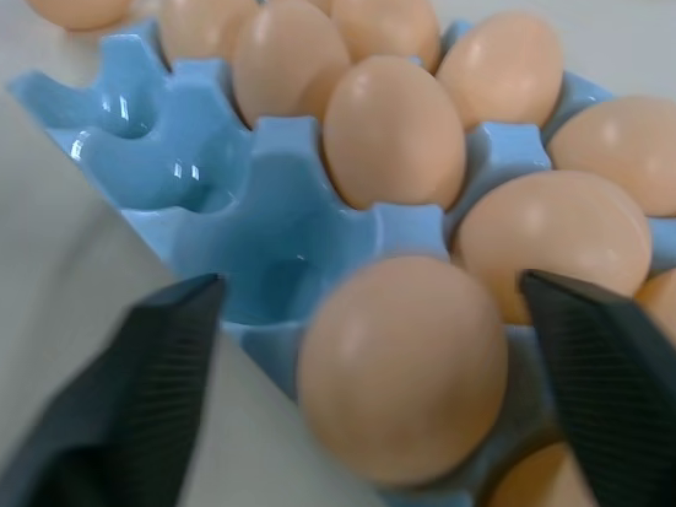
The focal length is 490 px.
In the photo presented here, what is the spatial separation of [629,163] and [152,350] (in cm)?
13.2

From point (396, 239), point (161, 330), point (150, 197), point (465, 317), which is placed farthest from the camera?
point (150, 197)

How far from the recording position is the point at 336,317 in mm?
96

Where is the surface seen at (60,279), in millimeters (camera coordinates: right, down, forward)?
(-90, 8, 158)

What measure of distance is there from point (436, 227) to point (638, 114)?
72mm

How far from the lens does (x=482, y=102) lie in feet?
0.506

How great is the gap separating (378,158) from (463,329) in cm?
5.9

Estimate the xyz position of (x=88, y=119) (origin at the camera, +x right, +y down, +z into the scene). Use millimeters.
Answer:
(-88, -47, 172)

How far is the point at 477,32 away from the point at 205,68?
0.093m

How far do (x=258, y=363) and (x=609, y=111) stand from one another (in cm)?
12.4

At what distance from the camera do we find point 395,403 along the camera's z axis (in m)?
0.086

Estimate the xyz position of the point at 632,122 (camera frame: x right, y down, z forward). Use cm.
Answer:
(8.6, -3.8, 13.7)

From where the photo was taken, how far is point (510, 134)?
0.478ft

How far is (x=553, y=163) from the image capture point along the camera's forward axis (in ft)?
0.471

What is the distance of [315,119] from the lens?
0.481ft

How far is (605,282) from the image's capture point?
11.2 cm

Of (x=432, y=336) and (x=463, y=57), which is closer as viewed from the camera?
(x=432, y=336)

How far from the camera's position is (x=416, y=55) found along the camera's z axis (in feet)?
0.575

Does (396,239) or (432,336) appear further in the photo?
(396,239)

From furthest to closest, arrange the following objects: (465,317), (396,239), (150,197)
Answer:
(150,197) > (396,239) > (465,317)

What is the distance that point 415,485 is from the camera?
0.089 metres

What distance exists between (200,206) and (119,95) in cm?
5.7

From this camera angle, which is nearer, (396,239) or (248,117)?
(396,239)
